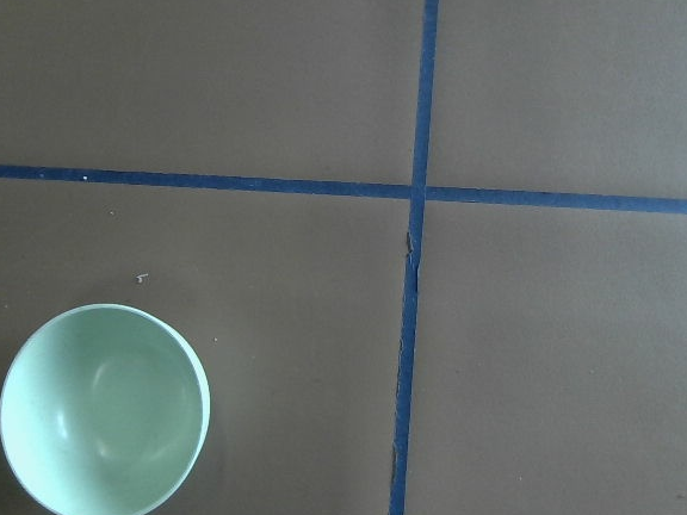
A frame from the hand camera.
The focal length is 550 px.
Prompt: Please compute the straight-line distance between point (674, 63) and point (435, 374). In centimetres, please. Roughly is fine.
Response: Somewhere around 28 cm.

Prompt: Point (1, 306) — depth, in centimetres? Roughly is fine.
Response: That's 42 cm.

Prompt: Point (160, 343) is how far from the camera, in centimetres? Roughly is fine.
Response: Approximately 39 cm.

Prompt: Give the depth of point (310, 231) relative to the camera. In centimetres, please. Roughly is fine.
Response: 40 cm, roughly.

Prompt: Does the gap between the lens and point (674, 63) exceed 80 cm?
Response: no

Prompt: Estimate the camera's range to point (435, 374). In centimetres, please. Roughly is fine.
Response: Approximately 38 cm.

